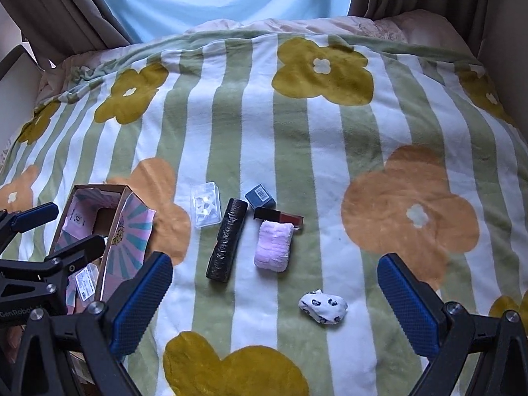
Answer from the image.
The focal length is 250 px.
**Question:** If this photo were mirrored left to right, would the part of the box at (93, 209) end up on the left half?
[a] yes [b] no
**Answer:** [b] no

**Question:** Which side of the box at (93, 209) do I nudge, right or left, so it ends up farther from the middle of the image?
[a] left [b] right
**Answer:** [b] right

